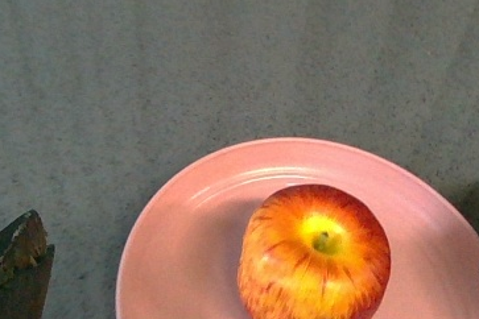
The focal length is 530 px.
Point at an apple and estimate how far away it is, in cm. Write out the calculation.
Location: (317, 252)
Opposite edges: (242, 255), (389, 278)
Apparent span = √((389 - 242)² + (278 - 255)²) = 149 px
Real span ≈ 6.5 cm
Depth = focal length · real span / apparent span = 530 · 6.5 / 149 = 23.1 cm
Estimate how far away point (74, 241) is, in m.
0.308
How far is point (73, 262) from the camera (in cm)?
29.7
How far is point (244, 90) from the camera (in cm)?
42.1
